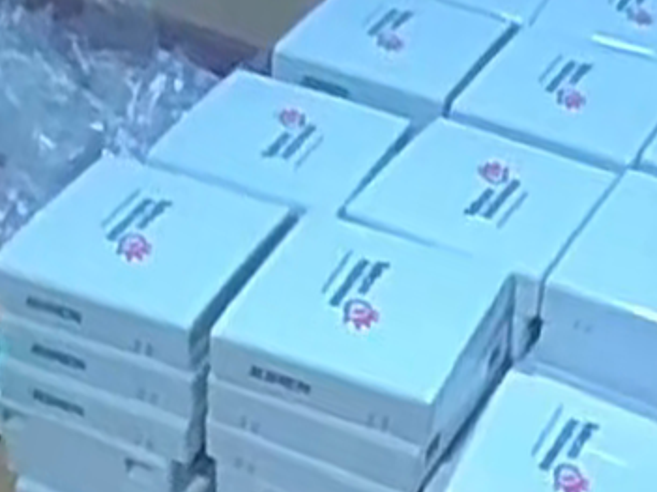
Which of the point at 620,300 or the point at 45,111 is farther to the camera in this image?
the point at 45,111

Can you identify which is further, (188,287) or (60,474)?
(60,474)

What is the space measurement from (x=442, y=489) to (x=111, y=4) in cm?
41.8

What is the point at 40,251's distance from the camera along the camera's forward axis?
0.55m

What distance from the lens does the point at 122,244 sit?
1.842 feet

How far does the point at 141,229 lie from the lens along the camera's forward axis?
1.855ft

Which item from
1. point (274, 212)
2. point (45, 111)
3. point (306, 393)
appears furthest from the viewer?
point (45, 111)

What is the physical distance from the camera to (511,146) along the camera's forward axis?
2.024ft

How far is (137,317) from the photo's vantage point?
53.4 cm

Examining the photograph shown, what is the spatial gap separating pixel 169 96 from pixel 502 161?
0.26m

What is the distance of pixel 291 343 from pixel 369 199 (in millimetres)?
92

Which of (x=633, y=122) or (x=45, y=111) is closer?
(x=633, y=122)

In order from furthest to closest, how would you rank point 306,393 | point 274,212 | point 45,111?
1. point 45,111
2. point 274,212
3. point 306,393

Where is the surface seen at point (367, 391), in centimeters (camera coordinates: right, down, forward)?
(1.3, 5.0, 50.8)

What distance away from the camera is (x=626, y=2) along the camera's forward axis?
2.330 ft

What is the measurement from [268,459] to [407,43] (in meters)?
0.22

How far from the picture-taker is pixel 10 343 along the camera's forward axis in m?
0.57

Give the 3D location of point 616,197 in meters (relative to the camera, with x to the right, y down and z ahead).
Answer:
(0.114, -0.019, 0.592)

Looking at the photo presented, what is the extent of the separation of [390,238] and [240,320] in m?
0.07

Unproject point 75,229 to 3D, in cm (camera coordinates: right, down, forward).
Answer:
(-9.5, -0.6, 56.5)

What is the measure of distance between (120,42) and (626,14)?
28.0 cm

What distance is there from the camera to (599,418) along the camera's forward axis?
1.824ft

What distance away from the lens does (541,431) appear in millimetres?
551
